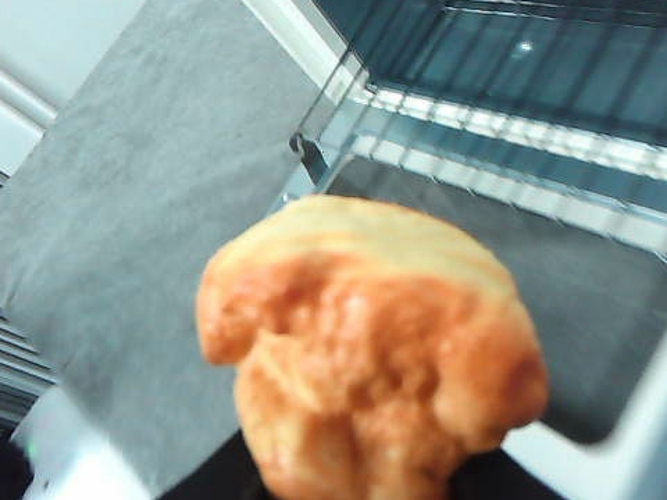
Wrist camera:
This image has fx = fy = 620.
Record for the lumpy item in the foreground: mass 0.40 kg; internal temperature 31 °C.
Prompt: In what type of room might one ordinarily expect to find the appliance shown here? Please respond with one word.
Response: Kitchen

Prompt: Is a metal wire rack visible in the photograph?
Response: Yes, it is visible.

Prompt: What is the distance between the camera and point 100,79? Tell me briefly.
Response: About 0.771 m.

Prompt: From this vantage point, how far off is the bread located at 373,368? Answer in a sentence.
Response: The depth is 0.077 m.

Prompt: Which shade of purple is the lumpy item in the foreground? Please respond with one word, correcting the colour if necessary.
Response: Golden-brown

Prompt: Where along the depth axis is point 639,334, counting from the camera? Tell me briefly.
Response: 0.294 m, roughly.

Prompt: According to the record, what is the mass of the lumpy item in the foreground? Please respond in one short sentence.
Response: The recorded mass of the item is 0.40 kg.

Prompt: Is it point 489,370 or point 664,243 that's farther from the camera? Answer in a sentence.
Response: I'd go with point 664,243.

